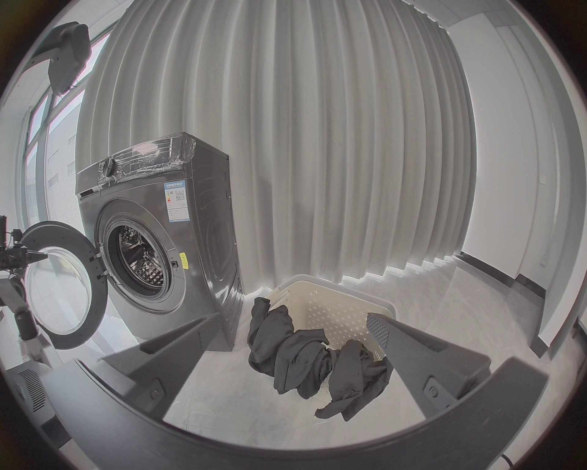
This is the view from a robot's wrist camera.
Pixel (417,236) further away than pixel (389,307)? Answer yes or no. Yes.
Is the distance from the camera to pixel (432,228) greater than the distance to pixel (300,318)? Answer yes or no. Yes.
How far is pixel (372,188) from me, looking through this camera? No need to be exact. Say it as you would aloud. Eight hundred eighty-eight millimetres.
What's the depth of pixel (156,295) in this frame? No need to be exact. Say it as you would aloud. Four hundred fifty-six millimetres.
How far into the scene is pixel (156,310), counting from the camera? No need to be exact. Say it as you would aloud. Four hundred seventy-three millimetres.
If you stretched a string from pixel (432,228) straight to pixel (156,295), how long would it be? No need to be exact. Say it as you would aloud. One thousand seven hundred eighty-eight millimetres.
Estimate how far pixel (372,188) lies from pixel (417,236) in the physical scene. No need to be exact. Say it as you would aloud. Six hundred thirty-nine millimetres.
